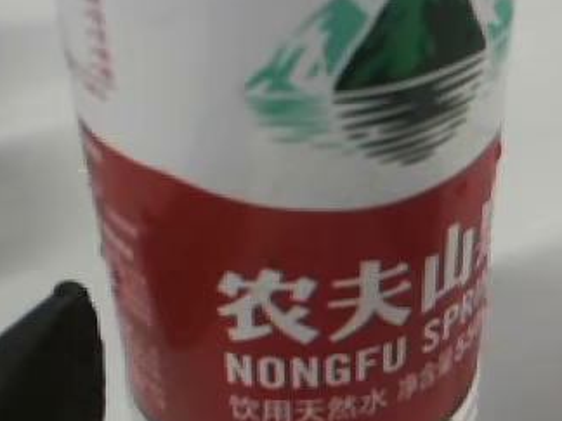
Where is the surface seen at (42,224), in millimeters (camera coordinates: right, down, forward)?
(-67, 4, 248)

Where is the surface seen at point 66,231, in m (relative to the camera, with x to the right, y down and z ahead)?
(-0.059, 0.005, 0.245)

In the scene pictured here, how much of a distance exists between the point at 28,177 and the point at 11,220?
2.3cm

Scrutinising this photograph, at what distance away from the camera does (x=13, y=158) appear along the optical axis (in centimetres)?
27.9

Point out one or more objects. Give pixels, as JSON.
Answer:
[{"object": "bottle", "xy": [288, 189]}]

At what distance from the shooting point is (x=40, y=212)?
0.831 feet

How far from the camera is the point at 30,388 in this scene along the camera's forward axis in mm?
99

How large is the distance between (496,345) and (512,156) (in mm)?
88

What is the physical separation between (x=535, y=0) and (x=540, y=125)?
0.121m

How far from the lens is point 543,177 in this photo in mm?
257

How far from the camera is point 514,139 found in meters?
0.278

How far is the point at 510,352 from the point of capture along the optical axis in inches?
7.76

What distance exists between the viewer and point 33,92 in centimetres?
31.6

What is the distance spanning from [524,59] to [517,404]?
0.598ft

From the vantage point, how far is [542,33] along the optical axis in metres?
0.348
